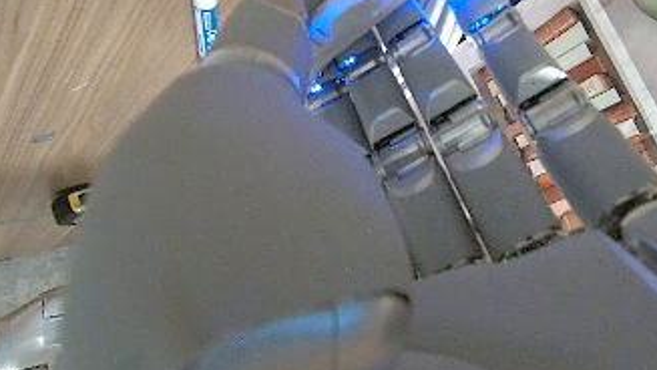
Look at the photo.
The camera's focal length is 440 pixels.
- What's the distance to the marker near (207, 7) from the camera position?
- The depth is 31.9cm.
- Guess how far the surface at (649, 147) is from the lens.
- 44.5cm, roughly.
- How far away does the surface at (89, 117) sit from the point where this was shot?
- Looks like 43.9cm.
